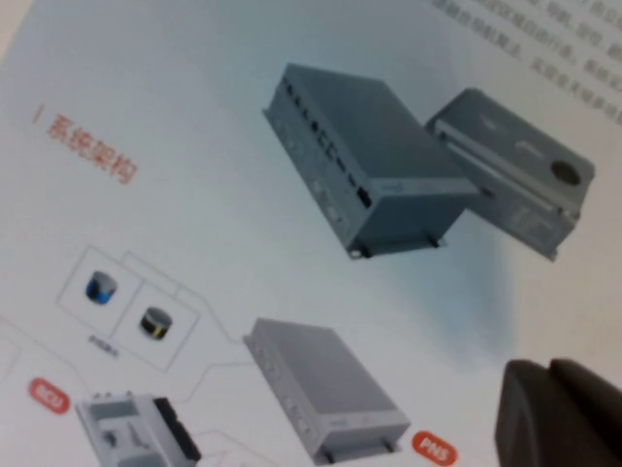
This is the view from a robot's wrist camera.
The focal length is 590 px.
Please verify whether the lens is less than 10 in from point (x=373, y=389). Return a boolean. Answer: True
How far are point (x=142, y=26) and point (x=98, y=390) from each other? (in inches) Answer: I'd say 3.6 in.
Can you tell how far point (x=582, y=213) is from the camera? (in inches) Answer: The depth is 5.5 in.
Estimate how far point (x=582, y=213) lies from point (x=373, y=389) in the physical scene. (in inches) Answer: I'd say 2.5 in.
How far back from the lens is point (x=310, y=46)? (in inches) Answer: Roughly 5.5 in from the viewpoint.
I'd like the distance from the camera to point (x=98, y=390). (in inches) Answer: I'd estimate 6.0 in.
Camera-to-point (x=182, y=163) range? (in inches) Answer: That's 5.7 in.
